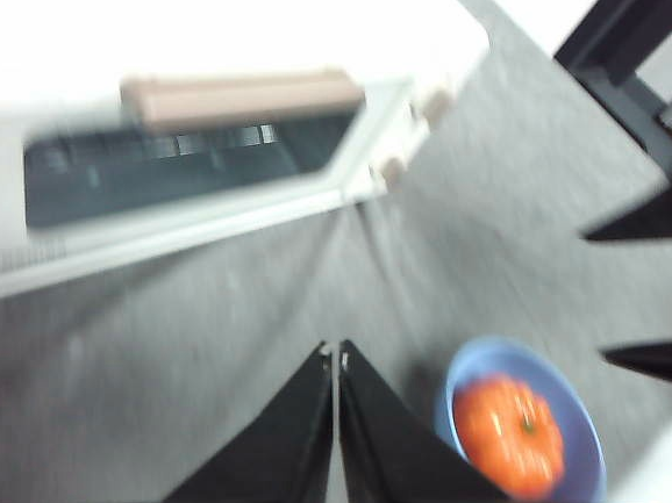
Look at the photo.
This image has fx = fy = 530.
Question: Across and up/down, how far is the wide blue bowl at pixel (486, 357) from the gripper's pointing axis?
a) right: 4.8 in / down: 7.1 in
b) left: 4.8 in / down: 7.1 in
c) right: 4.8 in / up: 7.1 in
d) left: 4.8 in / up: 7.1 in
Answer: a)

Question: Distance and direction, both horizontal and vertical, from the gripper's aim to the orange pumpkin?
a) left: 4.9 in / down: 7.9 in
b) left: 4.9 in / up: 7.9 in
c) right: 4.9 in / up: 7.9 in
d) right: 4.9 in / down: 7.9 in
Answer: d)

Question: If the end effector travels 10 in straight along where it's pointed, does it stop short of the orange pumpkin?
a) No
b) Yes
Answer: a)

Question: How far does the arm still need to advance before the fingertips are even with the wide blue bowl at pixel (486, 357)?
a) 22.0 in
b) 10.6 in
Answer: b)

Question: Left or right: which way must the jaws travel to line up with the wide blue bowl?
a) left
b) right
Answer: b)

